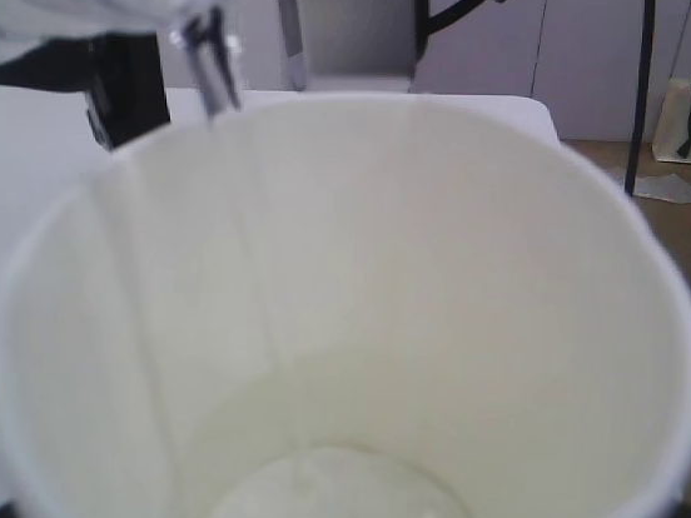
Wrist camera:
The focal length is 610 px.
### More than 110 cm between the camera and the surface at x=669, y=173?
Yes

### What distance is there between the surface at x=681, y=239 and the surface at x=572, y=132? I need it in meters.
They're about 0.421 m apart.

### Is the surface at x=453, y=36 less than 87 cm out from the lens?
No

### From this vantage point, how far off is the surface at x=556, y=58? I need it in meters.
I'd estimate 1.660 m.

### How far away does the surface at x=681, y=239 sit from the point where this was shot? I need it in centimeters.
I'd estimate 155.9 cm.

